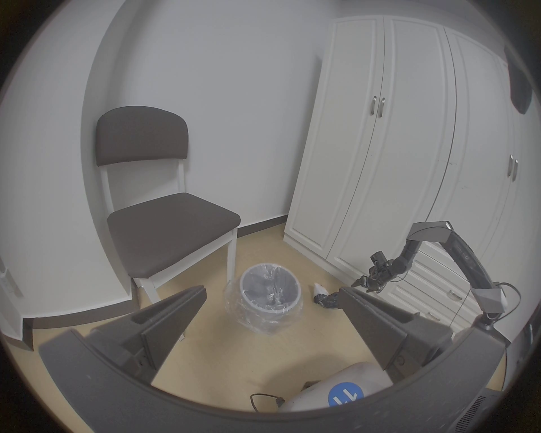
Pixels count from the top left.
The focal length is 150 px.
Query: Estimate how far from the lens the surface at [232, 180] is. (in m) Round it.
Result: 0.89 m
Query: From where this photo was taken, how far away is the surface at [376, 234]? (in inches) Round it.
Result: 27 in
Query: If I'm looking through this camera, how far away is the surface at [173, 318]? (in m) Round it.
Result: 0.06 m
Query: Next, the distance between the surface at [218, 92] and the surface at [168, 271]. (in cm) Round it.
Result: 81 cm
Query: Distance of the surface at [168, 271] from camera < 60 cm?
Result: yep
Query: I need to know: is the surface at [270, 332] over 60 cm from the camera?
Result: nope
